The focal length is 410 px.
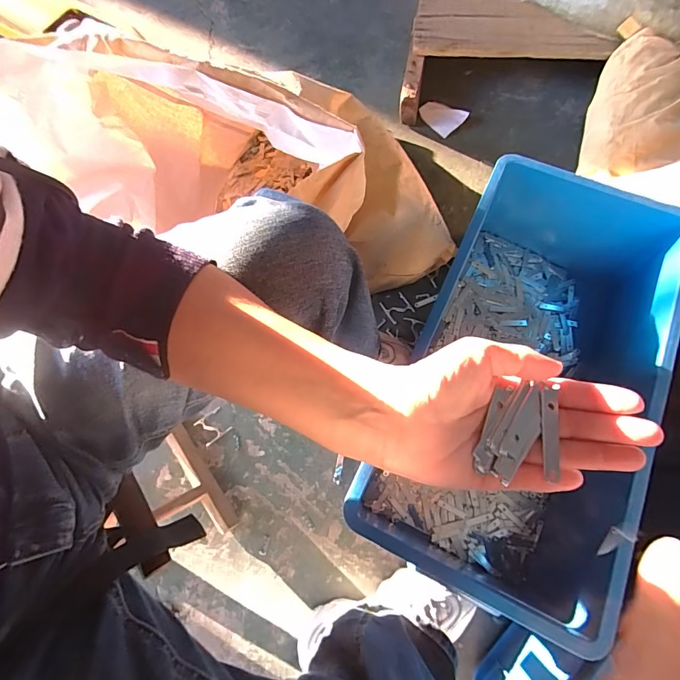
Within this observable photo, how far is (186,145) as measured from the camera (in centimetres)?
74.0

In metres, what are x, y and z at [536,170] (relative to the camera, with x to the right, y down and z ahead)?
(0.312, -0.271, 0.639)

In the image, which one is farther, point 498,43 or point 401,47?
point 401,47

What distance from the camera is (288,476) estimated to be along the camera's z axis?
697 millimetres

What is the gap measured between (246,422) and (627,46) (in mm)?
1098

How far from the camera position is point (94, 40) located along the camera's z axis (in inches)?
16.51

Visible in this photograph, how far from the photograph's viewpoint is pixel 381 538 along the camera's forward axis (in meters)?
0.466

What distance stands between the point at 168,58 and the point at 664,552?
0.561m

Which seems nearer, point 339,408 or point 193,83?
point 339,408

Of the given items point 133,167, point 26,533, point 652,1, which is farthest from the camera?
point 652,1

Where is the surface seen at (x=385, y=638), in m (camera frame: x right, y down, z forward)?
(0.047, 0.308, 0.434)

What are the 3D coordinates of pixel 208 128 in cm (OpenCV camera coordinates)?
(-26.3, -42.3, 80.3)

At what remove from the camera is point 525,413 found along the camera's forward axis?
0.753 ft

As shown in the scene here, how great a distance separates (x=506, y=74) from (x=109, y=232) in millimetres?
1095

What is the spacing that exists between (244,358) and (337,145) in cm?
35.2

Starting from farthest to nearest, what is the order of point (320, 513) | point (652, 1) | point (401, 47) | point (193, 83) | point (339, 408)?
point (401, 47)
point (652, 1)
point (320, 513)
point (193, 83)
point (339, 408)

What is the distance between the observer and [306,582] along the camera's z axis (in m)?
0.644

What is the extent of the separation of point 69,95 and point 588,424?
26.07 inches

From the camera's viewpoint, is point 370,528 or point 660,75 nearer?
point 370,528

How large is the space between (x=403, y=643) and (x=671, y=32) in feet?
3.936

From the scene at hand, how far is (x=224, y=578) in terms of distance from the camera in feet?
2.131

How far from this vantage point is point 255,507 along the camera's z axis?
0.679 metres

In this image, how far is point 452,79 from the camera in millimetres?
1041
